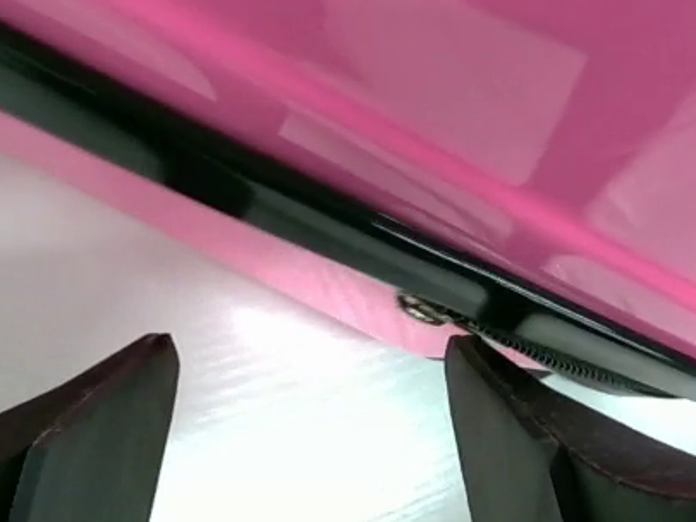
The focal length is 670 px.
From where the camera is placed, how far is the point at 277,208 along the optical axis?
0.371 feet

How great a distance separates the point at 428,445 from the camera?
25.0 centimetres

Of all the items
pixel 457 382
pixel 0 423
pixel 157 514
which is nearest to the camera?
pixel 0 423

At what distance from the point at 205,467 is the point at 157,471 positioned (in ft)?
0.276

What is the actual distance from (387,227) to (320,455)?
0.136m

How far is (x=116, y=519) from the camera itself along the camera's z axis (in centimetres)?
11.0

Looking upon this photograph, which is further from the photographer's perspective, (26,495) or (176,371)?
(176,371)

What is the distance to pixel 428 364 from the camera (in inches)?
10.03

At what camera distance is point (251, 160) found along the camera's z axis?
0.353 ft

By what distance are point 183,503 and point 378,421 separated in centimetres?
7.4

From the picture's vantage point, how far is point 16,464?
0.256ft

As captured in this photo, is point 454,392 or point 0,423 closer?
point 0,423

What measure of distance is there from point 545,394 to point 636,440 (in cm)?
1.9

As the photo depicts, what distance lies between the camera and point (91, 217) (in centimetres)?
21.0

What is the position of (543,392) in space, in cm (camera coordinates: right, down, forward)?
(3.1, 2.1, 10.5)

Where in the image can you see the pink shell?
(504, 40)

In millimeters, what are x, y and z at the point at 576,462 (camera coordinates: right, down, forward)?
(26, 23, 77)

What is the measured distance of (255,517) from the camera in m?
0.218
